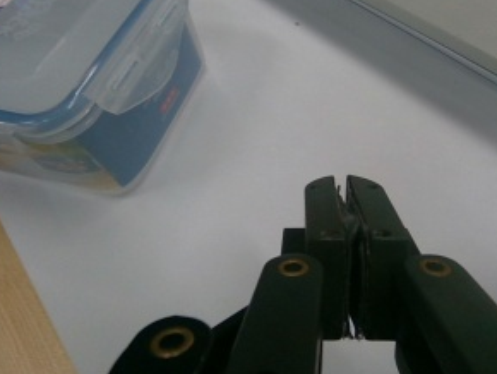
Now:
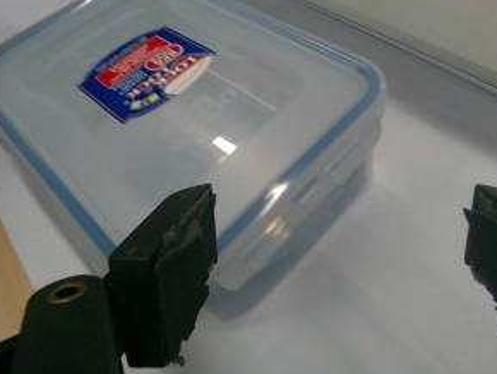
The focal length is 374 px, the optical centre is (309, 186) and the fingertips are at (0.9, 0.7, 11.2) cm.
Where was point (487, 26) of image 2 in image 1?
[484, 9]
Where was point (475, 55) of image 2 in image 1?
[470, 37]
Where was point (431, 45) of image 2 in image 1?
[427, 24]
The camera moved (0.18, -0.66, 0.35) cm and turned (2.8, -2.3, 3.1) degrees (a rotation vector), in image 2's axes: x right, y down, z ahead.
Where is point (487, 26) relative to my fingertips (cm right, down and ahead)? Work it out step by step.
In image 1: (484, 9)
Lens distortion: small
With the camera's turn undone = (484, 9) rotated by (-2.8, 2.3, -3.1) degrees = (489, 18)
Disparity in y = 18 − 26 = -8 px, too small to triangulate
Depth by eye ≈ 23.4 cm
Right of the camera ≈ 11.3 cm
Down from the camera ≈ -10.1 cm
Offset = (right, down, depth) − fingertips = (11.3, -10.1, 23.4) − (0.9, 0.7, 11.2) = (10.4, -10.8, 12.2) cm
Between the fingers? no
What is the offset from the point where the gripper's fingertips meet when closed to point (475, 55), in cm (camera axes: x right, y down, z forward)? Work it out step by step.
In image 1: (470, 37)
Lens distortion: small
With the camera's turn undone = (470, 37) rotated by (-2.8, 2.3, -3.1) degrees = (477, 47)
Disparity in y = 47 − 55 = -8 px, too small to triangulate
Depth by eye ≈ 22.1 cm
Right of the camera = (x − centre x) × depth ÷ focal length = (475 − 309) × 22.1 ÷ 374 = 9.8 cm
Down from the camera = (y − centre y) × depth ÷ focal length = (55 − 186) × 22.1 ÷ 374 = -7.7 cm
Offset = (right, down, depth) − fingertips = (9.8, -7.7, 22.1) − (0.9, 0.7, 11.2) = (8.9, -8.4, 10.9) cm
Between the fingers? no
